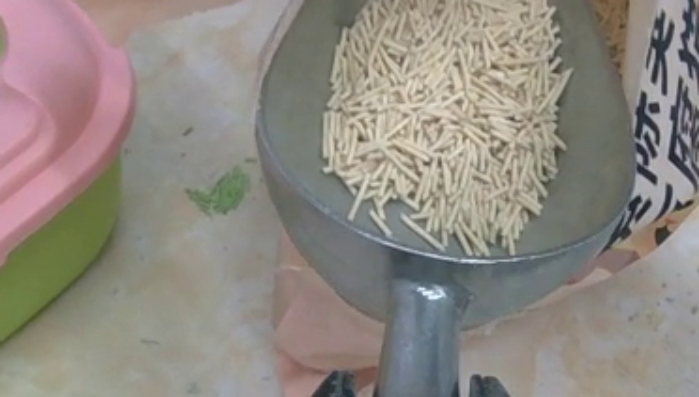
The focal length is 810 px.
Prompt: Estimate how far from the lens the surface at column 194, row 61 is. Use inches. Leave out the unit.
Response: 18.2

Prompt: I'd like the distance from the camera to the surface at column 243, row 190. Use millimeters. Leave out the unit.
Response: 406

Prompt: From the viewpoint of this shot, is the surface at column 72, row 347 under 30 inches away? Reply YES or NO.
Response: YES

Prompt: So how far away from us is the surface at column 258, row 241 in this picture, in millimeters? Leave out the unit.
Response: 388

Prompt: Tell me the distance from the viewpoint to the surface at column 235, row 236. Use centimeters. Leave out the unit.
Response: 39.0

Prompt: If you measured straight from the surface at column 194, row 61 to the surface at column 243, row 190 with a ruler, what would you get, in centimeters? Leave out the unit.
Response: 9.5

